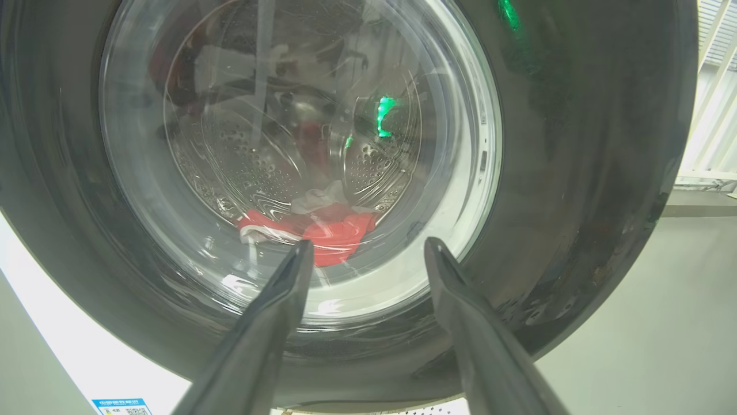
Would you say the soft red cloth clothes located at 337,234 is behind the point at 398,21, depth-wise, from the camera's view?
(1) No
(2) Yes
2
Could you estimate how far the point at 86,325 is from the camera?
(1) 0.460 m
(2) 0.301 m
2
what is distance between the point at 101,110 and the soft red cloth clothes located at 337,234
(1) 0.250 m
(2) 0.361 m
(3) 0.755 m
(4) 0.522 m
1
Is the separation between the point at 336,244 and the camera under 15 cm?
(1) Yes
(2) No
2
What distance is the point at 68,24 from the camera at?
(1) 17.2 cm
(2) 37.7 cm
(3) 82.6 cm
1
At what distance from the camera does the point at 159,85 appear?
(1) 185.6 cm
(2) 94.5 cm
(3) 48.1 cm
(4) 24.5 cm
4
